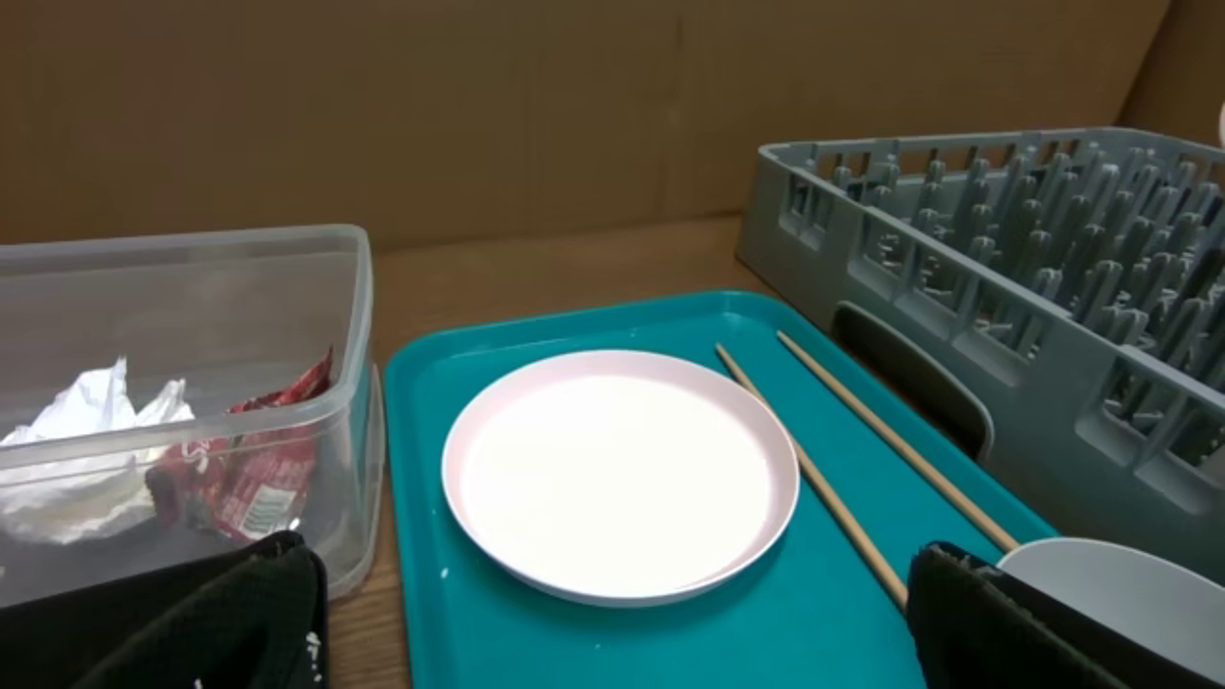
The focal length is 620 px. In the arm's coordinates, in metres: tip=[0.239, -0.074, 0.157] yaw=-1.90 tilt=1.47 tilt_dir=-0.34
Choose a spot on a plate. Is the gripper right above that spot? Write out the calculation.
Plate: pixel (623, 475)
Spot straight below the gripper: below the image
Gap right in the image ≈ 0.014 m
Gap up in the image ≈ 0.189 m
Image right, in the arm's axes = (cos(yaw), sin(yaw)) = (cos(-1.90), sin(-1.90)) = (-0.323, -0.946)
Image up, in the arm's axes = (-sin(yaw), cos(yaw)) = (0.946, -0.323)
Move = gap right × image right + gap up × image up = 0.014 × (-0.323, -0.946) + 0.189 × (0.946, -0.323) = (0.174, -0.074) m
Goal = tip + move = (0.239, -0.074) + (0.174, -0.074) = (0.413, -0.148) m
Length of the move = √(0.174² + (-0.074)²) = 0.189 m
Lined up (within 0.02 m)? 0.189 ≥ 0.02, so no
